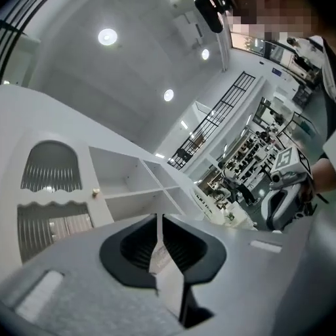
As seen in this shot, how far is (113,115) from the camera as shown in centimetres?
381.1

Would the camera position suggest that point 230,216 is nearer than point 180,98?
Yes

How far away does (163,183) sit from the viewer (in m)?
0.929

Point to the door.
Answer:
[51,197]

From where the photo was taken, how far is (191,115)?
5.550 meters

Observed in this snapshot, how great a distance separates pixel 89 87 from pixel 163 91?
3454 mm

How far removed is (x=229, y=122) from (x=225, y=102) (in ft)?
3.978

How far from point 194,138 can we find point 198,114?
6.723 ft

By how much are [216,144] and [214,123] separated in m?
1.106

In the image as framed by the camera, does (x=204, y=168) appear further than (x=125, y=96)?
Yes

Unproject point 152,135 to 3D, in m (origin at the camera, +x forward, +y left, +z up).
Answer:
(5.573, 0.930, 1.908)

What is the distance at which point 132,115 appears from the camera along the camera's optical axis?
14.415 ft

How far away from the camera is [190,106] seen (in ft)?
18.080

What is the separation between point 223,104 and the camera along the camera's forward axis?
4244 millimetres

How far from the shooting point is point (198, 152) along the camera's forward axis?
4.434 metres

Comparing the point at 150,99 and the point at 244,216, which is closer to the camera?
the point at 244,216

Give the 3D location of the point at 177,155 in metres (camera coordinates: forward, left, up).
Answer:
(5.472, -0.532, 0.677)

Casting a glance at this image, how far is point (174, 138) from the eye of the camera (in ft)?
19.567
